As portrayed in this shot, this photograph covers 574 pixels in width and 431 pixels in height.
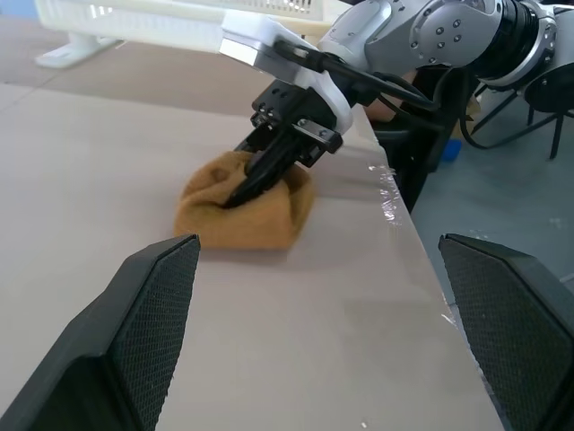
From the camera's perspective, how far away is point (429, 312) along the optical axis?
208mm

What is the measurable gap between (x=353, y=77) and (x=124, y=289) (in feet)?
0.642

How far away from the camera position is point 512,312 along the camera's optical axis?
0.236 ft

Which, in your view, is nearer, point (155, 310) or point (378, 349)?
point (155, 310)

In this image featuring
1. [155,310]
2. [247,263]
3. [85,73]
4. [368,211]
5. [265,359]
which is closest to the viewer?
[155,310]

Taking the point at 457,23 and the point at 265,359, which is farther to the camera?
the point at 457,23

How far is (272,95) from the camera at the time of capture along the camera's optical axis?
10.16 inches

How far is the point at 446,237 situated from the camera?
10.3 cm

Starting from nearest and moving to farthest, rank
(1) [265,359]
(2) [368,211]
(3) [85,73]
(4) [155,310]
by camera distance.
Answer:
1. (4) [155,310]
2. (1) [265,359]
3. (2) [368,211]
4. (3) [85,73]

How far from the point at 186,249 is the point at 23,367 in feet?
0.436

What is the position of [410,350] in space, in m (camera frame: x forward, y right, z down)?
(0.187, 0.066, 0.071)

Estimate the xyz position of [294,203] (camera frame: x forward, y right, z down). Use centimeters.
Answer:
(25.8, 0.6, -1.0)

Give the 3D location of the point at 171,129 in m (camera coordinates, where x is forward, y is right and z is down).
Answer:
(0.346, -0.112, -0.086)

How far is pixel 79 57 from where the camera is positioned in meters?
0.463

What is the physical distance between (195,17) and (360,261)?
30.0 centimetres

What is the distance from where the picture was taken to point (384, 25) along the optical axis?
0.794ft

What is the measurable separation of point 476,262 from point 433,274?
157mm

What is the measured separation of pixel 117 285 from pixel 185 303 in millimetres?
22

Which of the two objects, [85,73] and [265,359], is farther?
[85,73]

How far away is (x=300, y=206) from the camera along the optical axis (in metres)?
0.255

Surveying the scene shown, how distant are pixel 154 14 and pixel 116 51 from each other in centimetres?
17.3

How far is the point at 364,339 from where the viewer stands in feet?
0.622

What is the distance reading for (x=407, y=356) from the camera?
0.184m
